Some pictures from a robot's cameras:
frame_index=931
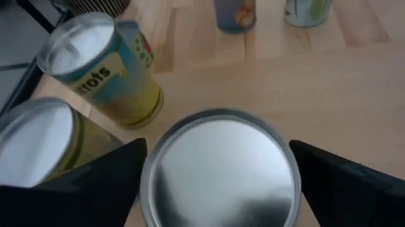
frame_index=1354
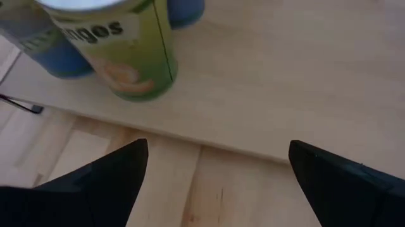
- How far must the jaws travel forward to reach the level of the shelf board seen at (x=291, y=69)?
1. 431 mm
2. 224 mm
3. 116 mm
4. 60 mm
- 3
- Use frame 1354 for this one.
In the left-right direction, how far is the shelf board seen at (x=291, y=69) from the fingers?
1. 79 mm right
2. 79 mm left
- 1
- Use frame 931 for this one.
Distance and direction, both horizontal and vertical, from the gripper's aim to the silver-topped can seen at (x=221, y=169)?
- 2 mm left, 2 mm down.
